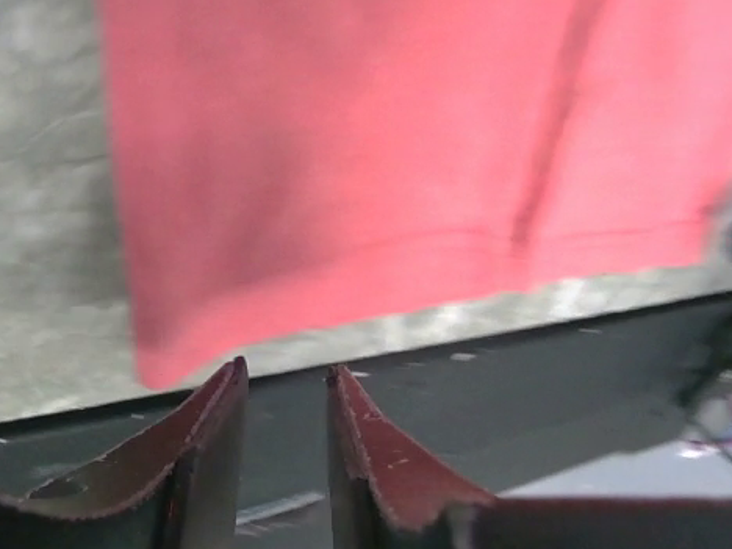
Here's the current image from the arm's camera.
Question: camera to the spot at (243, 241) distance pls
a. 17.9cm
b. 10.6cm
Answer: a

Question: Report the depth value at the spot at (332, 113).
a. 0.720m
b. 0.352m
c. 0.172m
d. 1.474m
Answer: c

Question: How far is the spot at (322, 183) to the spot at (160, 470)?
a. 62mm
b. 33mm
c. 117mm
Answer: c

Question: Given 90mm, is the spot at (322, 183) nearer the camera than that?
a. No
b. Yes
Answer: a

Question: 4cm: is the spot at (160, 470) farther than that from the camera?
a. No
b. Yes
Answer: b

